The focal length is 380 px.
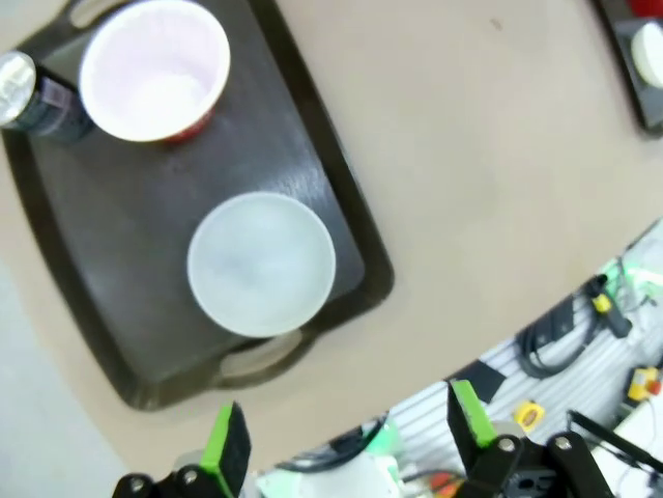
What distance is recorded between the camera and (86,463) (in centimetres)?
32.9

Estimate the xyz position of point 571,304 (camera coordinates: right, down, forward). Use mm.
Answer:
(446, 85, 572)

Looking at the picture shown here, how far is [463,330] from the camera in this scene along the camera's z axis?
15.23 inches

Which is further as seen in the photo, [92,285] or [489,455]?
[92,285]

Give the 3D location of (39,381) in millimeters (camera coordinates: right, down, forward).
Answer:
(-302, 132, 303)

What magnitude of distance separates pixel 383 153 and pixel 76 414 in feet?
1.379

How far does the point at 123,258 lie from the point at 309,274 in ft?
0.552

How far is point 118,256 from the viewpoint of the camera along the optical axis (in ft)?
0.998

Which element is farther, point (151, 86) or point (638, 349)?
point (638, 349)

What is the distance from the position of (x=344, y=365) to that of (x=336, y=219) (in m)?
0.150

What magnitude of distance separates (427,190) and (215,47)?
24.0 centimetres

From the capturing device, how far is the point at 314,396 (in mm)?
373

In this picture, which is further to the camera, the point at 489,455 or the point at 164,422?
the point at 164,422

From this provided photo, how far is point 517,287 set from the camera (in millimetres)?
394

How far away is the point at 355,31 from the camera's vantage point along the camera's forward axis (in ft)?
1.053

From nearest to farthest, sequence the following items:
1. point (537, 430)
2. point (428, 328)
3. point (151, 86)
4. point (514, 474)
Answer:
point (514, 474) < point (151, 86) < point (428, 328) < point (537, 430)

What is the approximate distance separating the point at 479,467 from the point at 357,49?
1.158ft

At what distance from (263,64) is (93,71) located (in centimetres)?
16.3

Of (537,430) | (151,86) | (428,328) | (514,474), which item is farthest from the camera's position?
(537,430)

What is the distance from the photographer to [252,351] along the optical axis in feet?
1.112

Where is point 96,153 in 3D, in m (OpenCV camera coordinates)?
(-0.203, -0.093, 0.286)

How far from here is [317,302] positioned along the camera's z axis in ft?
0.978

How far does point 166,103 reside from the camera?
287 millimetres
